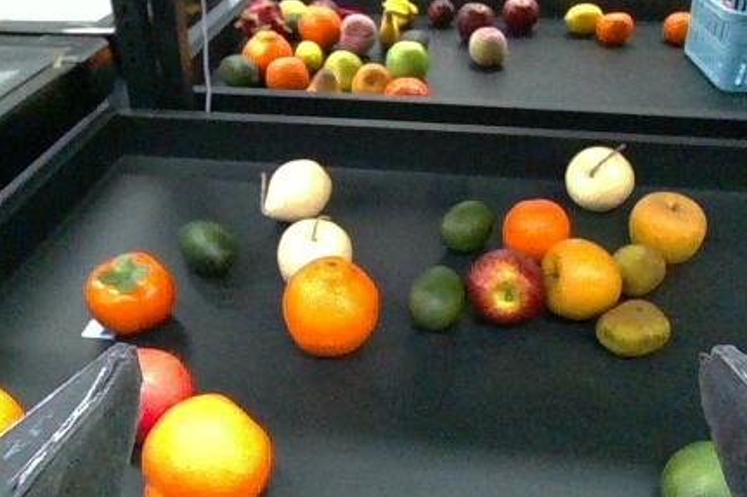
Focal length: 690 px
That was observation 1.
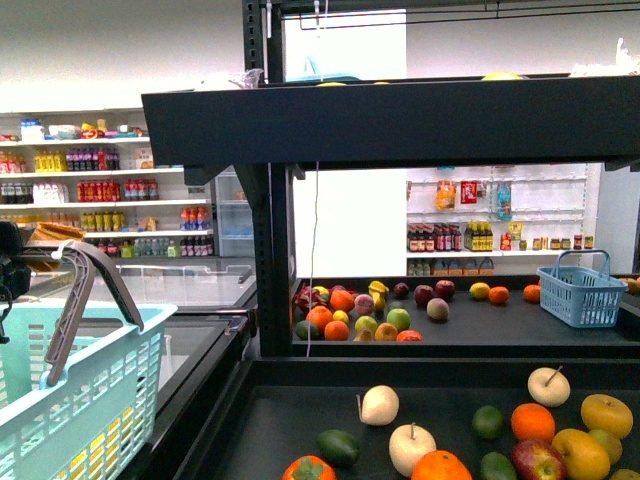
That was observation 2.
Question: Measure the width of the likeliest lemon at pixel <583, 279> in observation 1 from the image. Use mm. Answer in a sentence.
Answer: The estimated width of the likeliest lemon at pixel <583, 279> in observation 1 is 83 millimeters.

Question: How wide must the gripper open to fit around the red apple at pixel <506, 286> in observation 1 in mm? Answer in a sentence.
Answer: For the red apple at pixel <506, 286> in observation 1, the width is 80 millimeters.

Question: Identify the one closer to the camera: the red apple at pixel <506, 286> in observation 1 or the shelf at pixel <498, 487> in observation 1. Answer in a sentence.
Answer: From the camera's viewpoint, the closer of the red apple at pixel <506, 286> in observation 1 and the shelf at pixel <498, 487> in observation 1 is the shelf.

